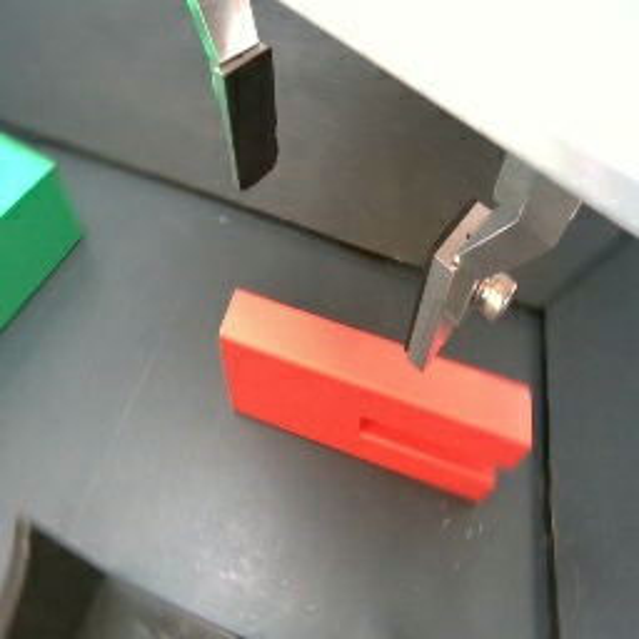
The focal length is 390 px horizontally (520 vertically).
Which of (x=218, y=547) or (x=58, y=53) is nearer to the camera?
(x=218, y=547)

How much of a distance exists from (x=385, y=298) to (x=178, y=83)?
20.7cm

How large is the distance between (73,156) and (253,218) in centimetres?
17.1

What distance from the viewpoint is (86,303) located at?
27.2cm

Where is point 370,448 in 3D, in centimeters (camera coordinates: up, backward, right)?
(-5.4, -21.9, 3.3)

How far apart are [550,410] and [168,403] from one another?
23.8cm

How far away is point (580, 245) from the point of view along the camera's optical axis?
264 mm

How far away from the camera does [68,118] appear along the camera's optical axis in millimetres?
334

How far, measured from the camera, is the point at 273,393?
211 mm

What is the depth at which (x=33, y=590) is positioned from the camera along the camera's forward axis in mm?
144

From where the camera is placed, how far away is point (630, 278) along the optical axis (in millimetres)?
244

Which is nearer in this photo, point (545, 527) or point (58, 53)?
point (545, 527)

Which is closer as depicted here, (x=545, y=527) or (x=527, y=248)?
(x=527, y=248)

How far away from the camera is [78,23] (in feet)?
1.042

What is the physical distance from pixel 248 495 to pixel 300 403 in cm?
5.2

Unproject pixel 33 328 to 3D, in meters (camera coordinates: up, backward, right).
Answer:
(-0.004, -0.262, -0.189)

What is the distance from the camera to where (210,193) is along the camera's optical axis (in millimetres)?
318

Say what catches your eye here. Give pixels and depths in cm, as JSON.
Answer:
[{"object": "green board", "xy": [28, 220], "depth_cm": 25.5}]
